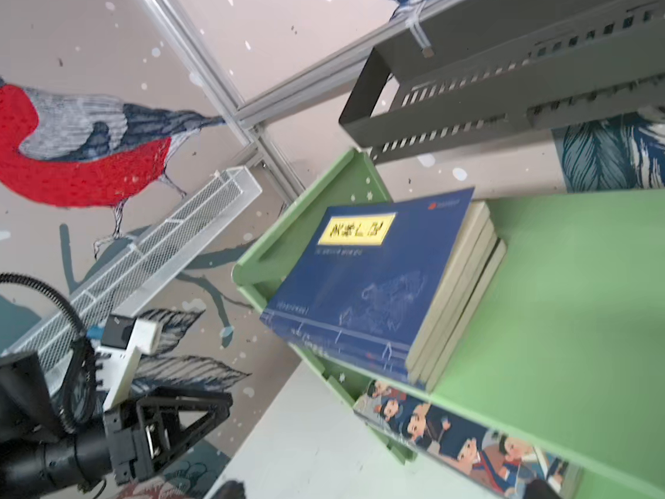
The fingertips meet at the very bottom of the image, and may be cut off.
the cartoon-cover book at pixel (498, 459) left or right of hand ... right
the navy book at pixel (349, 305) forward distance from tips along the gripper's axis (inches) ... 7.9
the navy book at pixel (349, 305) left-right relation to gripper ... left
